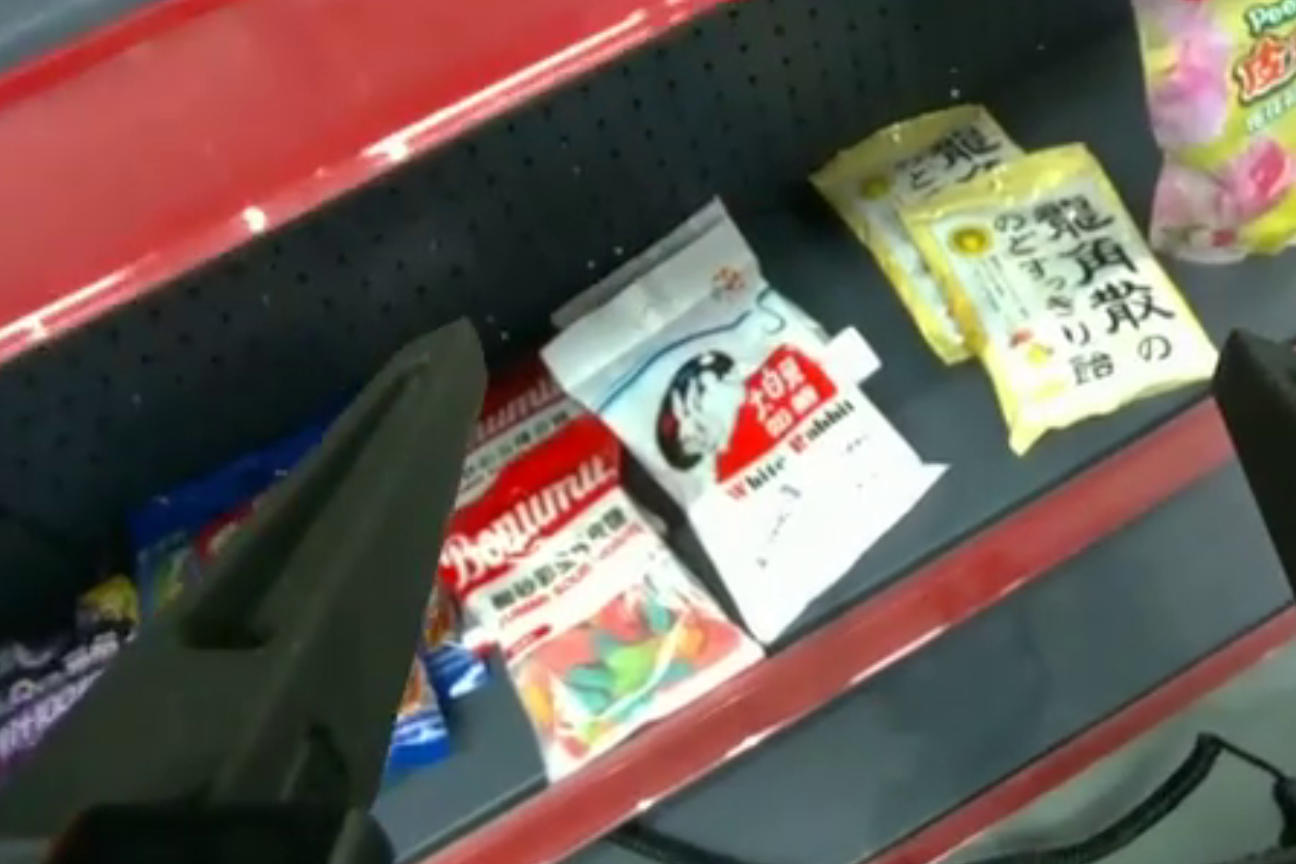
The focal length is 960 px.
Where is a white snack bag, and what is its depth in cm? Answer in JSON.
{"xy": [790, 471], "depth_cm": 52.5}
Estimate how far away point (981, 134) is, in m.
0.65
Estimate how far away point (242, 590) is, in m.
0.09
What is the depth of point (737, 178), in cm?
64.4
